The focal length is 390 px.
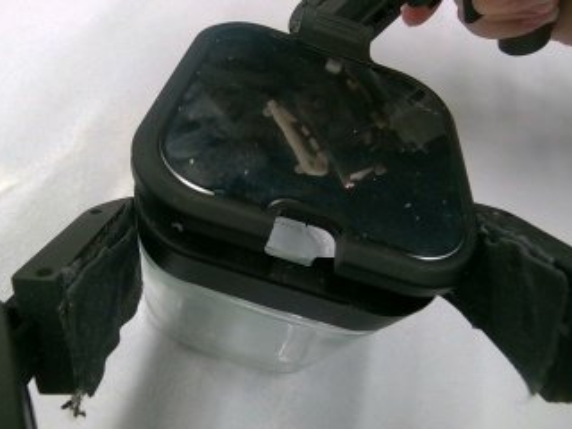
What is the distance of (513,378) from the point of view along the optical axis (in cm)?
17.8

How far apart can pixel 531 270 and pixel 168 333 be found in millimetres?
117

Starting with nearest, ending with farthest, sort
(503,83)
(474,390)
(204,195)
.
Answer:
(204,195) < (474,390) < (503,83)

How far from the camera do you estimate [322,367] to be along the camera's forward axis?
15.6 centimetres

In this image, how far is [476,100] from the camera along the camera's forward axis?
0.926 ft

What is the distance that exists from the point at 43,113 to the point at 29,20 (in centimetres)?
7.4

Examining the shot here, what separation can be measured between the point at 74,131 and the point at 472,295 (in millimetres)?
179

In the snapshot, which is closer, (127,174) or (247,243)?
(247,243)

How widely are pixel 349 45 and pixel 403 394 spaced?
13.3 centimetres

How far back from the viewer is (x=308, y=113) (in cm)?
8.9

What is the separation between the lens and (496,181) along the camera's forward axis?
9.57 inches

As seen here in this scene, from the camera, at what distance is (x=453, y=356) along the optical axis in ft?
0.572

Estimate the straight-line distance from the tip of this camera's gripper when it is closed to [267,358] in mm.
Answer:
57

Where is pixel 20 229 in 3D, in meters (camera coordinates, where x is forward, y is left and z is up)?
(0.148, 0.108, -0.006)

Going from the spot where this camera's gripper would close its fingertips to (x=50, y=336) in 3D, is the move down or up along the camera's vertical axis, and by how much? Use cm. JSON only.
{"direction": "down", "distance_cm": 1.9}

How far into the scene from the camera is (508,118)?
28.1 centimetres

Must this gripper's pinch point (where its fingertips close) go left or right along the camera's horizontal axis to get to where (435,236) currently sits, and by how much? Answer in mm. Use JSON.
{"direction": "right", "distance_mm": 29}

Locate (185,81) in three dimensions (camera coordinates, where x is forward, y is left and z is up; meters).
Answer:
(0.085, 0.023, 0.030)

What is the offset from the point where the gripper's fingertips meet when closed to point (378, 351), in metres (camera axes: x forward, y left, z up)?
(0.054, -0.038, -0.055)

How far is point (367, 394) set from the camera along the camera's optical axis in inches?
6.12

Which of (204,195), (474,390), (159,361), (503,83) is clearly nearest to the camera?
(204,195)

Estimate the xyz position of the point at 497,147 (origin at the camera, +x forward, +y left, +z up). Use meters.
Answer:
(0.261, -0.135, 0.043)

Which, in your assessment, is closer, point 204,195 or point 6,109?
point 204,195

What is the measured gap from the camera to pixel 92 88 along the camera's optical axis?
0.196 m

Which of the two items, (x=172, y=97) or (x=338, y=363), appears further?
(x=338, y=363)

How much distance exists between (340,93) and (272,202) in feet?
0.126

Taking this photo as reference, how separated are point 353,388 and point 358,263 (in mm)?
102
